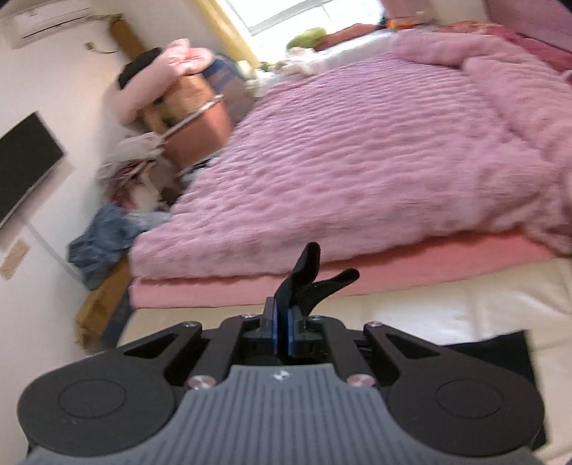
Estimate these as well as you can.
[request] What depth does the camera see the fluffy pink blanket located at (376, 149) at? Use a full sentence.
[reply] Along the camera's viewing axis, the fluffy pink blanket located at (376, 149) is 2.3ft out.
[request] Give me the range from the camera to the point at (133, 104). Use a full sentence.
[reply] The distance from the camera to the point at (133, 104) comes out to 5.2ft.
